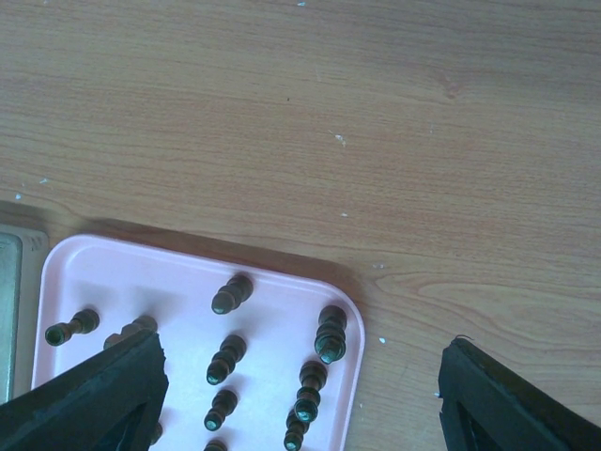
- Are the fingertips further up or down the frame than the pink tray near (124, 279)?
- Down.
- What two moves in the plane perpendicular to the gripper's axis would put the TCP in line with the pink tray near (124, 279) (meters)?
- Left by 0.125 meters / down by 0.071 meters.
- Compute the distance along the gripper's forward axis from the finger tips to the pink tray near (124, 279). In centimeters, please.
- Approx. 13.7 centimeters.
